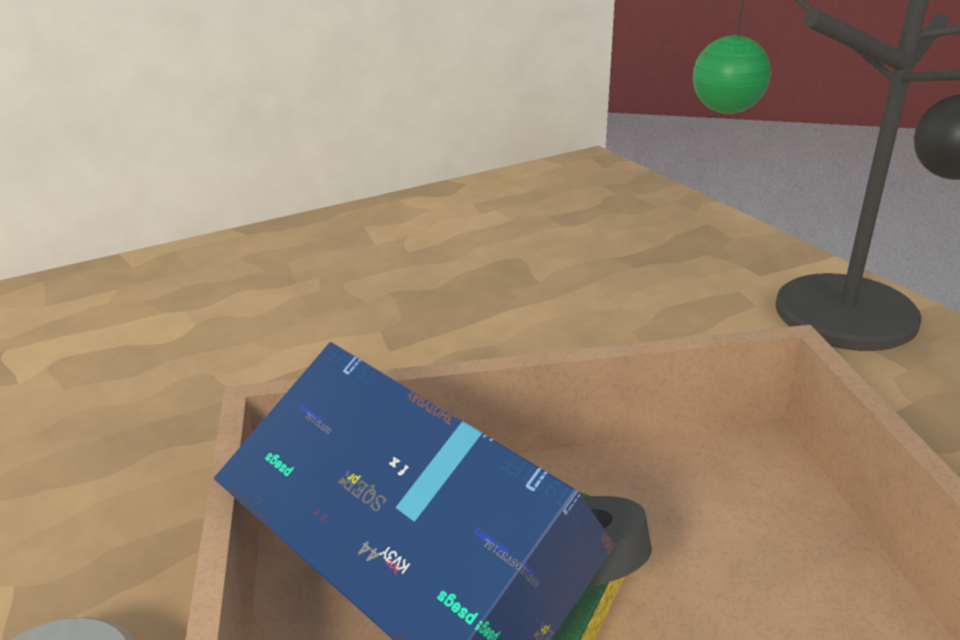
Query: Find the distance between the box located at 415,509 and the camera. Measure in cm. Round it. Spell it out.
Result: Thirty-nine centimetres.
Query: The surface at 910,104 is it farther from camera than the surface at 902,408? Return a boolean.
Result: True
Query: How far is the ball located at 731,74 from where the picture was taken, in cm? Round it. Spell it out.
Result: Seventy-three centimetres.
